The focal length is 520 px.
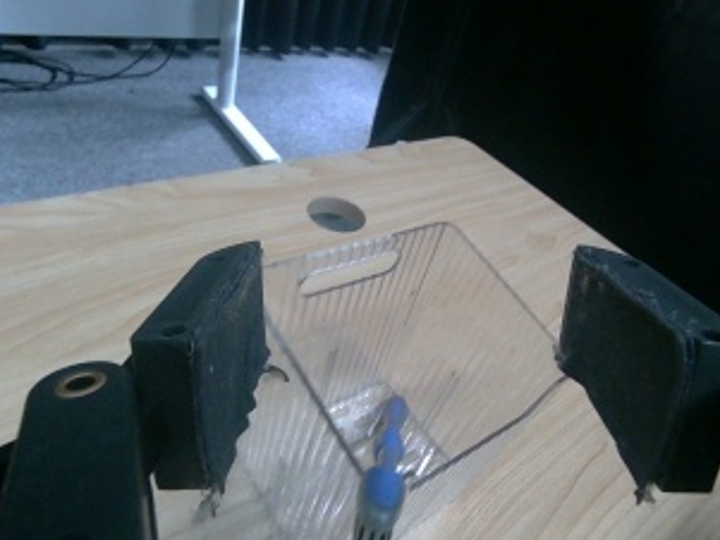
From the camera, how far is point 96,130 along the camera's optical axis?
1.550 m

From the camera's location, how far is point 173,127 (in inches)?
65.78

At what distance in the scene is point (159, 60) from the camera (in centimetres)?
201.7

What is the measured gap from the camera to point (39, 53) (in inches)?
71.14

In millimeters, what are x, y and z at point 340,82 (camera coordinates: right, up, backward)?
(-82, 821, -2261)

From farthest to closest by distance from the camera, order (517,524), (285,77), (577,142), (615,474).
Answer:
1. (285,77)
2. (577,142)
3. (615,474)
4. (517,524)

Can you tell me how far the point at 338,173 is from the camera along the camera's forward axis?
490 mm

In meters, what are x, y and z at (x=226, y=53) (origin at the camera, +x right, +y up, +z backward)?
(-0.422, 0.685, -1.637)

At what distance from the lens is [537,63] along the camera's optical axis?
1368 millimetres

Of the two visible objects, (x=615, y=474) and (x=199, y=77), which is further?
(x=199, y=77)

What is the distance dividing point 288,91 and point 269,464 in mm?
2011

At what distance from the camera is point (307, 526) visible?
209 millimetres

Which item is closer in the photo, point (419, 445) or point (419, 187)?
point (419, 445)

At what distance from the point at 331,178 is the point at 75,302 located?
0.813ft

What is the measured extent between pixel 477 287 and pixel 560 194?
1.271m

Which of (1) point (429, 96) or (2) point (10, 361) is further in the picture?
(1) point (429, 96)

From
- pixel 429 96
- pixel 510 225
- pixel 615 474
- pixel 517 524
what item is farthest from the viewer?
pixel 429 96

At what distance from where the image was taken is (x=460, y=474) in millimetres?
220

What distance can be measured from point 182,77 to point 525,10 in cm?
124.6

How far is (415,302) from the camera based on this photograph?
27.7cm

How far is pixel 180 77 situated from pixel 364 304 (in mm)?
1963

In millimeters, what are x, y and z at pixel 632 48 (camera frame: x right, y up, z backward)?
(627, 509, -1170)
